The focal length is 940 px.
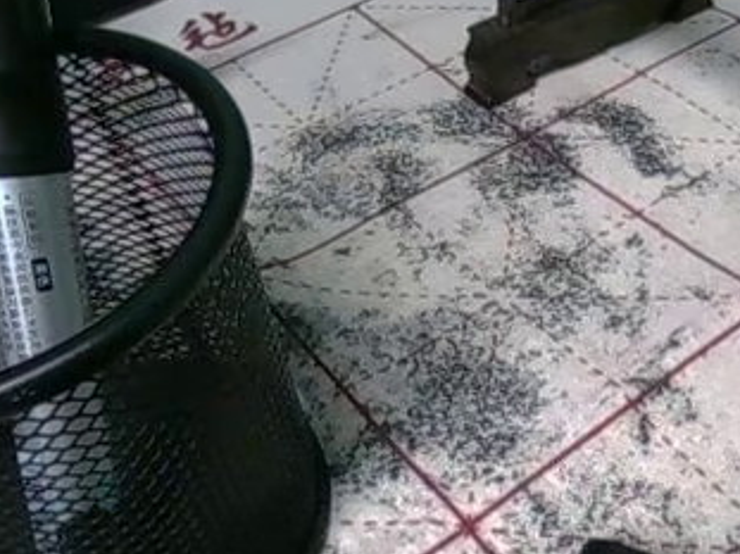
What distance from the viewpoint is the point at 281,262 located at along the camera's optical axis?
0.878 feet

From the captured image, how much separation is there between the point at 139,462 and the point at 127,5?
0.267 m

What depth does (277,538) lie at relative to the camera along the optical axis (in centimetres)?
18.7

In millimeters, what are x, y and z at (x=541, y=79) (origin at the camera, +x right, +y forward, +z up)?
(57, 314, 66)

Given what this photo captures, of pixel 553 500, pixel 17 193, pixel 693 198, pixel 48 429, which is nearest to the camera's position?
pixel 48 429

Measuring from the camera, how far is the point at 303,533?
0.647ft

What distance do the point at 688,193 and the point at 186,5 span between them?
203 mm

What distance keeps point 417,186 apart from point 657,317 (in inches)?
3.34

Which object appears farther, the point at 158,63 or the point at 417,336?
the point at 417,336

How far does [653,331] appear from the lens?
0.232 meters

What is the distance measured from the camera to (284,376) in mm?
182

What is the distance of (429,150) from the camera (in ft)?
0.966

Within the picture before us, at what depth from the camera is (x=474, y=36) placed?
0.300 meters

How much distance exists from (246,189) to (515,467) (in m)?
0.103

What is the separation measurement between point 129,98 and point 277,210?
107 mm

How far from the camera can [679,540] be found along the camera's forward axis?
192 mm

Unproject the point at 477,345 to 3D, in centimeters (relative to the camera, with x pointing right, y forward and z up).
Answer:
(2.7, 23.7, -1.8)

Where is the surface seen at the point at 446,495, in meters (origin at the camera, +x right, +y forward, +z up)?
(0.017, 0.208, -0.050)

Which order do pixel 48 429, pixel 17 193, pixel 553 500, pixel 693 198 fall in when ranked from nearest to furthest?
pixel 48 429 < pixel 17 193 < pixel 553 500 < pixel 693 198

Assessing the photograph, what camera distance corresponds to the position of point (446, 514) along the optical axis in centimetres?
20.5

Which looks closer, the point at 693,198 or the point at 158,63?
the point at 158,63

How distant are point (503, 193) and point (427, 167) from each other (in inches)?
1.04

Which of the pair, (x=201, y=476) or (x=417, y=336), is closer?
(x=201, y=476)
